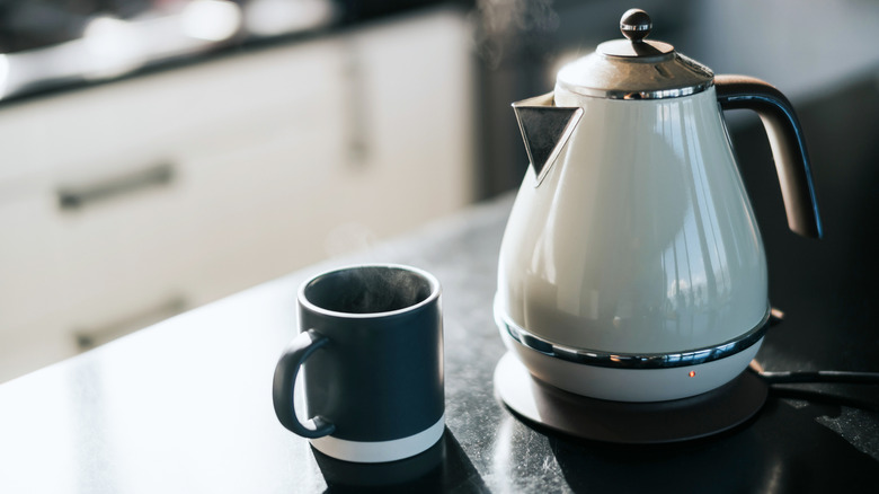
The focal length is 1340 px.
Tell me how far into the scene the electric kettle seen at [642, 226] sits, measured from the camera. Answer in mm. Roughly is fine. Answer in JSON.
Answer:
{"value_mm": 783}
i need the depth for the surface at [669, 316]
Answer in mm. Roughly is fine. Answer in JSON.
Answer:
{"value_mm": 790}
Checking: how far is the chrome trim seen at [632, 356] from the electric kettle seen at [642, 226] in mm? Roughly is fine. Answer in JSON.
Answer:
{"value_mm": 79}
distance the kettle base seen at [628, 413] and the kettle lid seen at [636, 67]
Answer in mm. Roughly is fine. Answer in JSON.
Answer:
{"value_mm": 214}
